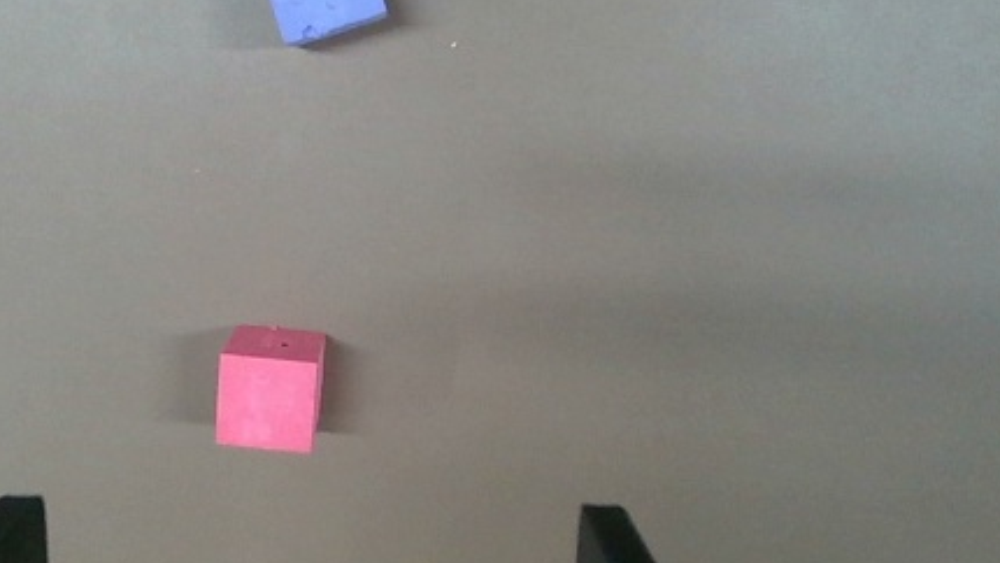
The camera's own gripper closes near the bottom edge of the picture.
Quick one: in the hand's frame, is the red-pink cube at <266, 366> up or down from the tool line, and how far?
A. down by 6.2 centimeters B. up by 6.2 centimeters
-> A
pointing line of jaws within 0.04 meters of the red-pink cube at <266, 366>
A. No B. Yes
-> A
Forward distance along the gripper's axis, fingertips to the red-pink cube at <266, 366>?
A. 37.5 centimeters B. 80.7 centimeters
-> A
